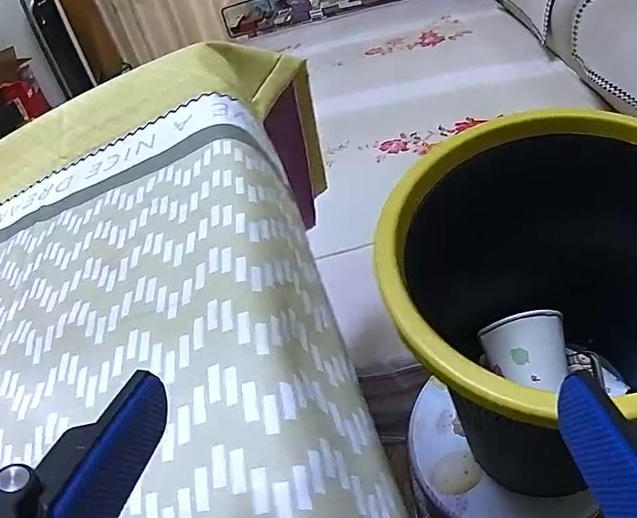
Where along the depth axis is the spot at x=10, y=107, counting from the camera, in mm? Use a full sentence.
The spot at x=10, y=107 has a depth from the camera of 2026 millimeters.

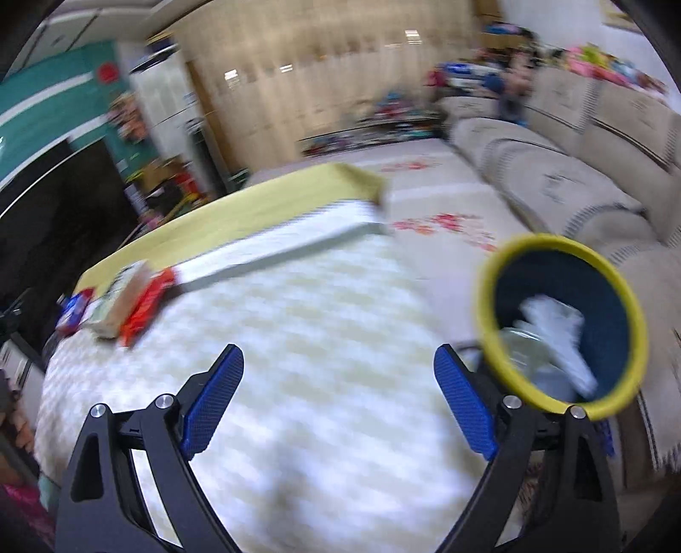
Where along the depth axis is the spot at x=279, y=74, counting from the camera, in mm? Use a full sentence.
The spot at x=279, y=74 has a depth from the camera of 2034 millimeters.

